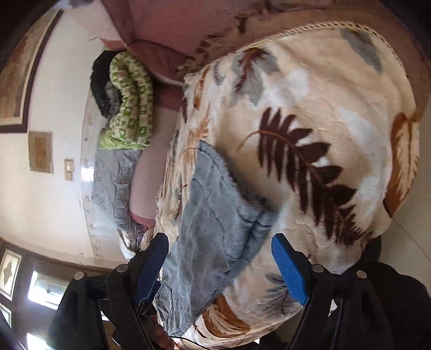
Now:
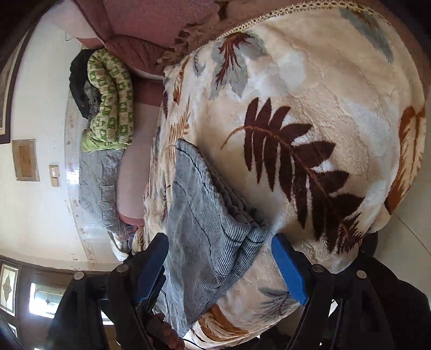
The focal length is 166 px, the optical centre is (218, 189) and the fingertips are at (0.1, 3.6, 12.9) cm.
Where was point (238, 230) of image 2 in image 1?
[251, 211]
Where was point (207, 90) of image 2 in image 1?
[227, 99]
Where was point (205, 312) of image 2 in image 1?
[211, 302]
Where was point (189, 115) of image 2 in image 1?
[208, 121]
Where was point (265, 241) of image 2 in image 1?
[272, 226]
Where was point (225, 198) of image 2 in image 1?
[241, 188]
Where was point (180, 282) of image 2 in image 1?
[188, 275]
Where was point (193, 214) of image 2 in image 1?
[209, 206]
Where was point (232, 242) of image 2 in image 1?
[245, 222]
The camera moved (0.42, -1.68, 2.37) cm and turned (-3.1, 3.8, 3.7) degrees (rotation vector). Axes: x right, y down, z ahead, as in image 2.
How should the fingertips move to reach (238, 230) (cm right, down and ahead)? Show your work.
Same point in image 1: (251, 211)
Lens distortion: small
With the camera's turn undone = (251, 211) rotated by (3.1, -3.8, -3.7) degrees = (241, 200)
Shift in y = 200 - 230 = -30 px
Pixels from centre = 200 - 189 = 11 px
Depth = (focal length * move down - pixels from centre * move ahead) / shift = (166 * (-1.68) - 11 * 2.37) / (-30) = (-278.88 - 26.07) / (-30) = -304.95 / (-30) = 10.2 cm
Right of the camera = (x - centre x) * depth / focal length = (238 - 218) * 10.2 / 166 = 1.2 cm
Down from the camera = (y - centre y) * depth / focal length = (230 - 189) * 10.2 / 166 = 2.5 cm
Offset = (right, down, depth) - fingertips = (1.2, 2.5, 10.2) - (0.1, 3.6, 12.9) = (1.1, -1.1, -2.7) cm
Between the fingers? maybe
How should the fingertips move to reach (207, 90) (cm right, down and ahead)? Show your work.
Same point in image 1: (227, 99)
Lens distortion: too large to triangulate
Depth by eye: about 20.9 cm
Right of the camera: about -1.5 cm
Down from the camera: about -14.3 cm
Offset = (right, down, depth) - fingertips = (-1.5, -14.3, 20.9) - (0.1, 3.6, 12.9) = (-1.6, -17.9, 8.0) cm
Between the fingers? no
